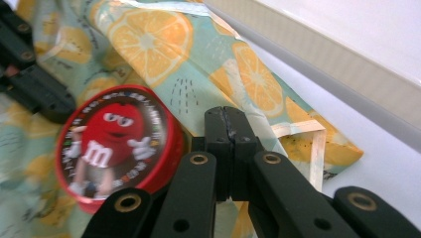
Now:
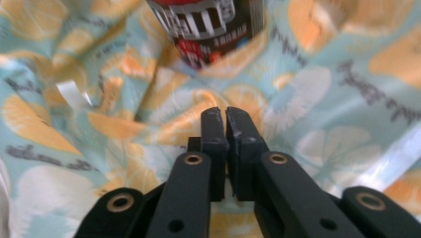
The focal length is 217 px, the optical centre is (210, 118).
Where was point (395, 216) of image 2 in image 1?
on the gripper
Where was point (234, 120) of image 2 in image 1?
on the gripper
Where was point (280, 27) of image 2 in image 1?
hidden
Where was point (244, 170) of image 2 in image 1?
on the gripper
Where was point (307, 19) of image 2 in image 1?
hidden
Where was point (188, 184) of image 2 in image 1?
on the gripper
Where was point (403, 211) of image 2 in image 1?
on the gripper
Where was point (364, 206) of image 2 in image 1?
on the gripper
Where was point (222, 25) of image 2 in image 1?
hidden
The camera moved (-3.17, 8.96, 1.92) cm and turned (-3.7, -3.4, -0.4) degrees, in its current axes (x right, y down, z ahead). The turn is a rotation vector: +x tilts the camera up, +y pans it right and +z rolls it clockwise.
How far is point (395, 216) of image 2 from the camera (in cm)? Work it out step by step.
Match in image 1: it moves with the camera, so can't triangulate
Estimated depth ~ 5.1 cm
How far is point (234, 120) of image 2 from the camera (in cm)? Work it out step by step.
Match in image 1: it moves with the camera, so can't triangulate
Estimated depth ~ 8.8 cm
